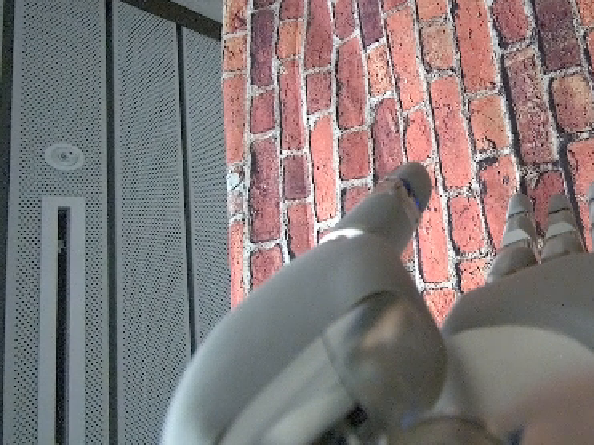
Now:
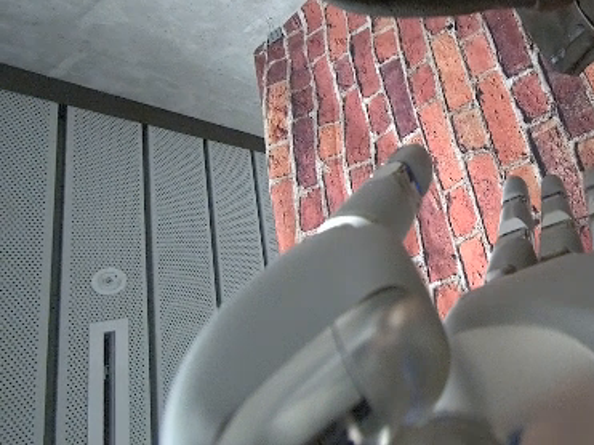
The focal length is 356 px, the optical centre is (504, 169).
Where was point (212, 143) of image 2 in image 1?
[186, 31]
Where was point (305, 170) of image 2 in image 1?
[260, 68]
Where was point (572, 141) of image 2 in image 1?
[547, 76]
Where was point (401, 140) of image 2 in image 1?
[365, 48]
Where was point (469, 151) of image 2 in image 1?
[434, 71]
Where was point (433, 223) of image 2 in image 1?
[387, 145]
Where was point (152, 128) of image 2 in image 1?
[118, 3]
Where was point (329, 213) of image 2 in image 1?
[281, 118]
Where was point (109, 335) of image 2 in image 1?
[64, 211]
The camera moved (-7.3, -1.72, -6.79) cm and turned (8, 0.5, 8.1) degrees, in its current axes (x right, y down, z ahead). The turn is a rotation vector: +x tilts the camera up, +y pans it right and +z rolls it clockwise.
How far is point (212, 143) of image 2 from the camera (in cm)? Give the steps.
Same point in image 1: (186, 31)
Lens distortion: small, but non-square pixels can throw off triangulation
Estimated depth ≈ 148.8 cm
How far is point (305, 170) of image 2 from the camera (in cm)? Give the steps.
Same point in image 1: (260, 68)
Lens distortion: small, but non-square pixels can throw off triangulation
Estimated depth ≈ 83.6 cm
